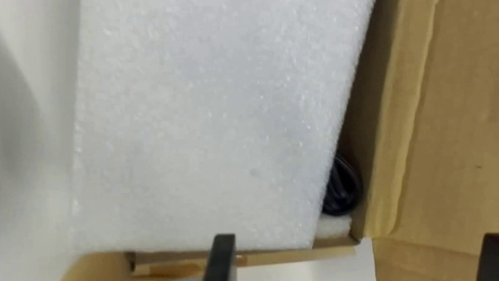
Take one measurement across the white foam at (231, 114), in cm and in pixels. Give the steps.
Actual size ≈ 11.5 cm
Opposite edges: (75, 114), (343, 114)
Size in the image = 343 − 75 = 268 px
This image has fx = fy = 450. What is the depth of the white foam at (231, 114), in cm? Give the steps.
Distance from the camera = focal length × actual size / size in the image = 450 × 11.5 / 268 = 19.3 cm
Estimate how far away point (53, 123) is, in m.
0.221
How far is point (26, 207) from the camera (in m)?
0.234
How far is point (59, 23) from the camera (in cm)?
20.6
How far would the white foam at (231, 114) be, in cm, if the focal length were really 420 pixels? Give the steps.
Distance from the camera = focal length × actual size / size in the image = 420 × 11.5 / 268 = 18.0 cm
